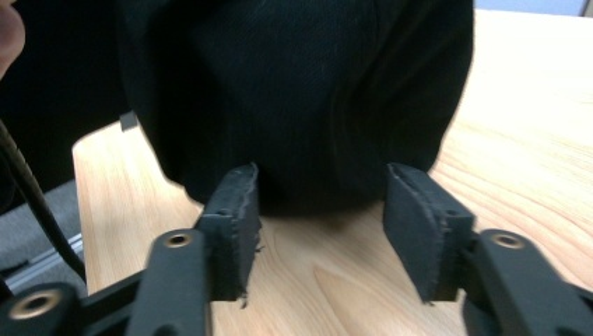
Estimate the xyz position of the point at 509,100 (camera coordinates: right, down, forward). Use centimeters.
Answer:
(19.5, -6.2, 27.5)

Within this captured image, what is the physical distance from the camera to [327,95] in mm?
98

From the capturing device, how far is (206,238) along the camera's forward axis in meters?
0.071

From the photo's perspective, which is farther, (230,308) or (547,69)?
(547,69)

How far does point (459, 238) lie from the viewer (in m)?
0.070

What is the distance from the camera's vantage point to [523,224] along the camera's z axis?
0.179m

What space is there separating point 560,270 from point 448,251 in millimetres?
136

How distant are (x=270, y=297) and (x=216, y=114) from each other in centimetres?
11.7

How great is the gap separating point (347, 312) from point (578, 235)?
0.444ft

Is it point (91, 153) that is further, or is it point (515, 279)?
point (91, 153)

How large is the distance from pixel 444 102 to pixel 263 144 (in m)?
0.092

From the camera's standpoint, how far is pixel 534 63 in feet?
1.036

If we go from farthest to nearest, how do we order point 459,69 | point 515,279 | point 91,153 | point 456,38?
point 91,153 > point 459,69 > point 456,38 > point 515,279

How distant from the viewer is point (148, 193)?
0.276m

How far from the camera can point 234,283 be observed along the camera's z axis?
75 mm

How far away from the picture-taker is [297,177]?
0.357ft

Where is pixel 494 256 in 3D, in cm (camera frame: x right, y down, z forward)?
(4.0, 1.8, 6.1)

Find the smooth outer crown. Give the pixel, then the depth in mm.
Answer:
(301,90), 100 mm
